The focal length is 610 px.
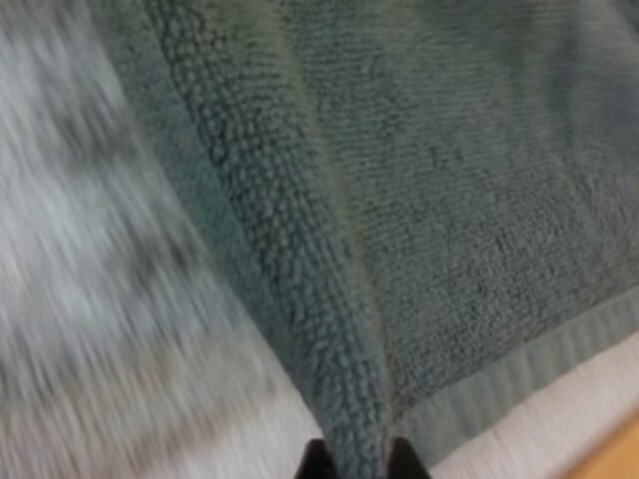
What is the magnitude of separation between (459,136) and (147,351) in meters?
0.084

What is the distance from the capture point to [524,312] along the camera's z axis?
0.494 ft

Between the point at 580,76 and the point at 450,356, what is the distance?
86 mm

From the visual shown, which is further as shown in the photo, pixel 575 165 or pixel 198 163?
pixel 575 165

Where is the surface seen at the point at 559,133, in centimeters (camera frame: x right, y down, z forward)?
(6.0, -3.1, 16.1)

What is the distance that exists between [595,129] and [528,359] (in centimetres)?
6.7

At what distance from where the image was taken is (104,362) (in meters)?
0.124

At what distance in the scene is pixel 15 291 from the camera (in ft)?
0.364

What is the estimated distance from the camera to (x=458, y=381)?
0.461 feet

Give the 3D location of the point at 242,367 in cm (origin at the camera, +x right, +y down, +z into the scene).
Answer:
(-2.1, 2.8, 14.5)

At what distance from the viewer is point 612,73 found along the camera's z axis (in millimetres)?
170

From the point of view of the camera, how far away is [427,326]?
135 millimetres

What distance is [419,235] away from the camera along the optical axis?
5.31 inches

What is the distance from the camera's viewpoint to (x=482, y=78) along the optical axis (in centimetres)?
14.7

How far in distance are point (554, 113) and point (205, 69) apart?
0.103 metres

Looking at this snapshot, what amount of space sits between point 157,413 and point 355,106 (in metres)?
0.079

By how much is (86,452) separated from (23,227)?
0.157 feet

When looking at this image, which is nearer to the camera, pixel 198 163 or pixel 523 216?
pixel 198 163

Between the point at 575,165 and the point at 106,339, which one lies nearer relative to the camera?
the point at 106,339

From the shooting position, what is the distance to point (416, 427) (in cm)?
13.4

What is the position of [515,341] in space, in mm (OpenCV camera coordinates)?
(45, 22, 149)
